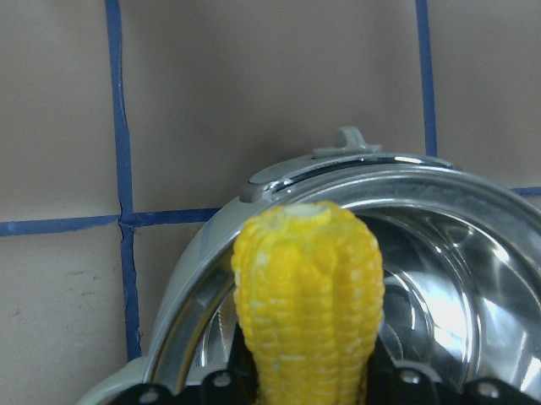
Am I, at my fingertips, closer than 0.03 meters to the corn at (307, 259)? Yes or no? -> no
